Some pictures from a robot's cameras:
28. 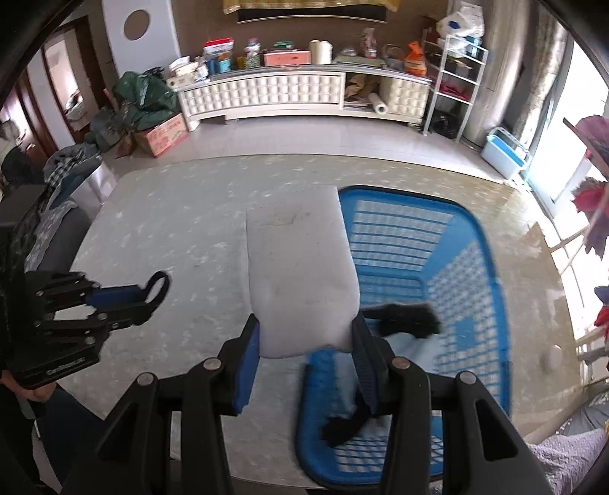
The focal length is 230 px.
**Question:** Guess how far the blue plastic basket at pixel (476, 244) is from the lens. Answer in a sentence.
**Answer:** The depth is 19.6 cm.

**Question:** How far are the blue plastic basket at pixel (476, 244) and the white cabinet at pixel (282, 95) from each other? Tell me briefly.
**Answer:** Estimated: 149.5 cm.

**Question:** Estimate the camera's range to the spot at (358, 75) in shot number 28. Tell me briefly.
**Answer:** Roughly 122.7 cm.

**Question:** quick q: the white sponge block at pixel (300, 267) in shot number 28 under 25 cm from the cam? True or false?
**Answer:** True.

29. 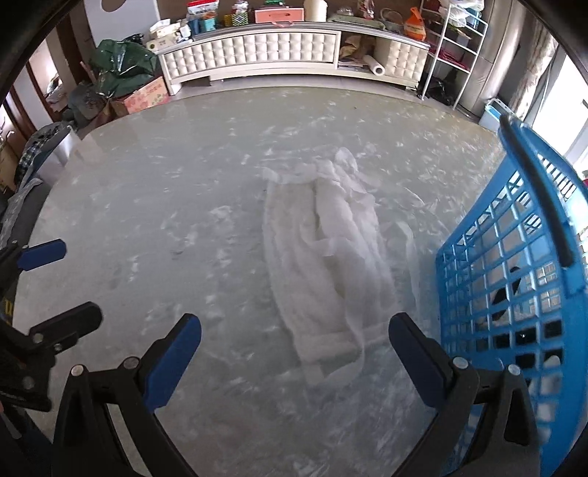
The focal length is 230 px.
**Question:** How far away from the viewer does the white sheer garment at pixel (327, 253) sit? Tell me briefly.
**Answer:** Roughly 16.5 cm.

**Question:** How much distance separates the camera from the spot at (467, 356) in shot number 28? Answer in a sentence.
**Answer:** It's roughly 17.6 cm from the lens.

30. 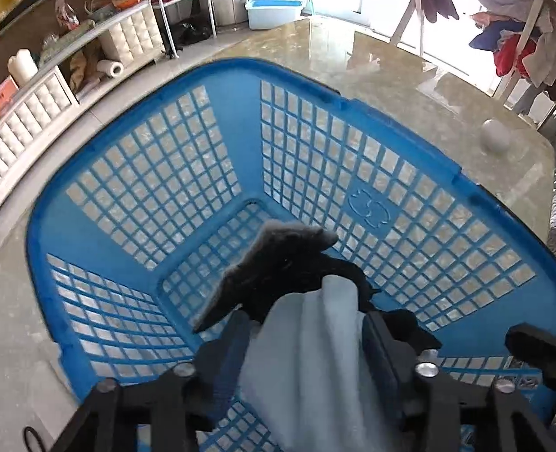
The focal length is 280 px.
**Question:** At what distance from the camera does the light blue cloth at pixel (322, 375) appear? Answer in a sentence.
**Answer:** I'd say 9.1 cm.

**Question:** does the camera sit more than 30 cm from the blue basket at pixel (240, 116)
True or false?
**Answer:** False.

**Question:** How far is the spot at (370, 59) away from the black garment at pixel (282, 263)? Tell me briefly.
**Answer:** Best guess: 43.2 cm.

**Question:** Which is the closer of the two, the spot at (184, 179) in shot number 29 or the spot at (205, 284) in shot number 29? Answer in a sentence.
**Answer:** That would be the spot at (205, 284) in shot number 29.

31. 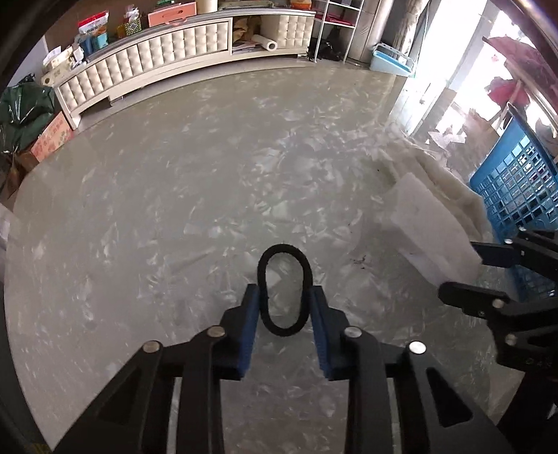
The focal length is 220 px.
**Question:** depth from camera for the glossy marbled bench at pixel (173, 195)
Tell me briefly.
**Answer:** Close to 15.5 cm.

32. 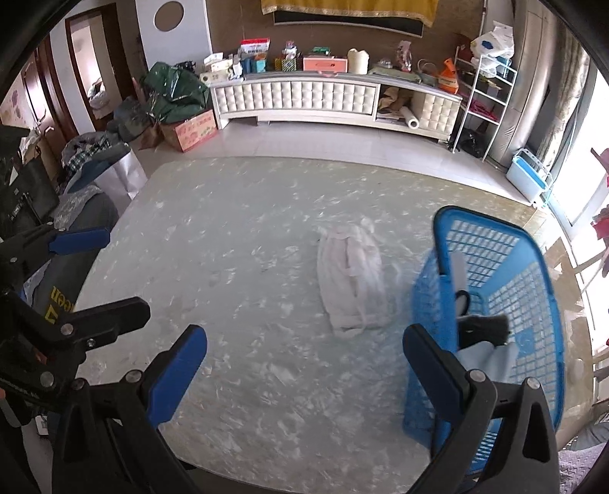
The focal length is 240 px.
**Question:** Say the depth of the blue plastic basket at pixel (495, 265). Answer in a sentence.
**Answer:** I'd say 24.6 cm.

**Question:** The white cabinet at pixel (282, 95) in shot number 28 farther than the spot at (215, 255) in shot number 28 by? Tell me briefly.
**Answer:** By about 88.9 cm.

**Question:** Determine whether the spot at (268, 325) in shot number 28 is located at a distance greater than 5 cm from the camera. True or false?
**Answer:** True.

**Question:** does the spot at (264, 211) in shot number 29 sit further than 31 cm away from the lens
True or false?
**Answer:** False.

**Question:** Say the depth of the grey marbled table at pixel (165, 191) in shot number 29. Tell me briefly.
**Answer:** 19.4 cm from the camera.

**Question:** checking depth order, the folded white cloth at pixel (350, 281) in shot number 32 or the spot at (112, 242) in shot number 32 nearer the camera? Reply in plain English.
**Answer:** Looks like the folded white cloth at pixel (350, 281) in shot number 32.

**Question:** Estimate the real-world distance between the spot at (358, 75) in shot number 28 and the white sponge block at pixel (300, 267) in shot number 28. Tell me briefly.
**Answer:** approx 174.2 cm

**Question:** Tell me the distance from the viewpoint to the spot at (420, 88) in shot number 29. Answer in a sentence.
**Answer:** That's 104.8 cm.

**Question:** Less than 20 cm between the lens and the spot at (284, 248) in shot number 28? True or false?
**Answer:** True.

